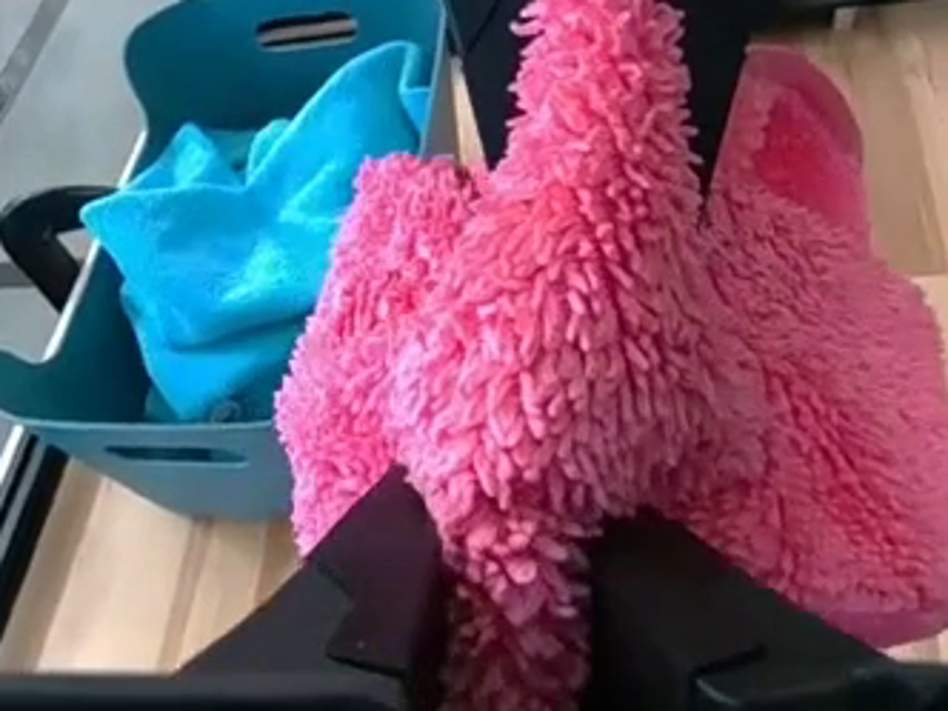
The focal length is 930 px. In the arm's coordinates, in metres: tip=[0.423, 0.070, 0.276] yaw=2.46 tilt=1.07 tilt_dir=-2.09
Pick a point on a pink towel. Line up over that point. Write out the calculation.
Pink towel: at (589, 349)
Going straight down, the gripper lands at: (499, 495)
Gap right in the picture: about 0.014 m
Gap up in the picture: about -0.004 m
Picture right, in the arm's axes = (cos(yaw), sin(yaw)) = (cos(2.46), sin(2.46)) = (-0.777, 0.630)
Picture up, in the arm's axes = (-sin(yaw), cos(yaw)) = (-0.630, -0.777)
Move = gap right * picture right + gap up * picture up = 0.014 * (-0.777, 0.630) + (-0.004) * (-0.630, -0.777) = (-0.008, 0.012) m
Goal = tip + move = (0.423, 0.070) + (-0.008, 0.012) = (0.415, 0.082) m
Length of the move = sqrt((-0.008)^2 + 0.012^2) = 0.014 m
Already lined up (within 0.02 m)? 0.014 < 0.02, so yes
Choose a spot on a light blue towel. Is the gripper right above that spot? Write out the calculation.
Light blue towel: at (215, 229)
Going straight down, the gripper lands at: (499, 495)
Gap right in the picture: about -0.160 m
Gap up in the picture: about 0.263 m
Picture right, in the arm's axes = (cos(yaw), sin(yaw)) = (cos(2.46), sin(2.46)) = (-0.777, 0.630)
Picture up, in the arm's axes = (-sin(yaw), cos(yaw)) = (-0.630, -0.777)
Move = gap right * picture right + gap up * picture up = -0.160 * (-0.777, 0.630) + 0.263 * (-0.630, -0.777) = (-0.041, -0.305) m
Goal = tip + move = (0.423, 0.070) + (-0.041, -0.305) = (0.382, -0.235) m
Length of the move = sqrt((-0.041)^2 + (-0.305)^2) = 0.308 m
Lined up (within 0.02 m)? 0.308 >= 0.02, so no
